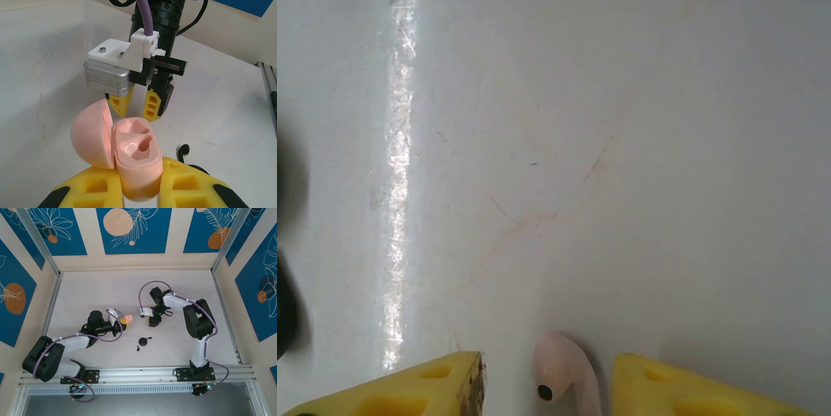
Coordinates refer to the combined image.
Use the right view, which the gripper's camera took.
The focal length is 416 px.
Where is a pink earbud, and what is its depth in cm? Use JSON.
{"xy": [565, 364], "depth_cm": 10.6}
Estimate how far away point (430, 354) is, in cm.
11.9
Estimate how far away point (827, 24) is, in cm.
9.8
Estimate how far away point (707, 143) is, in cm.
10.4
